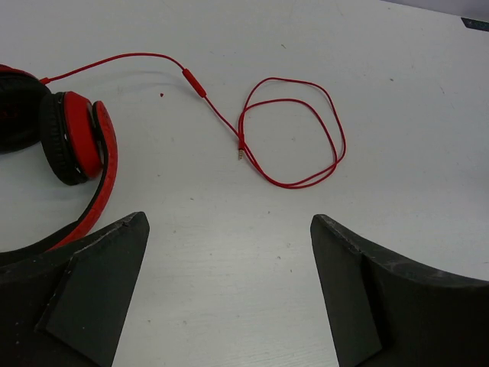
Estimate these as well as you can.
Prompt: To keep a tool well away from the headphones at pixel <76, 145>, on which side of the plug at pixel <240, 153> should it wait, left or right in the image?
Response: right

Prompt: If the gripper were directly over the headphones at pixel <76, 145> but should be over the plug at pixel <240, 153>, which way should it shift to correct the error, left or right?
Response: right

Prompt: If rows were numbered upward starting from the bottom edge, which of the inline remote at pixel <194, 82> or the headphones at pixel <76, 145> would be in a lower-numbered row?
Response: the headphones

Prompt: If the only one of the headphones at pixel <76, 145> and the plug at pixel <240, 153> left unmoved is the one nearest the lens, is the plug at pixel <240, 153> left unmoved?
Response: no

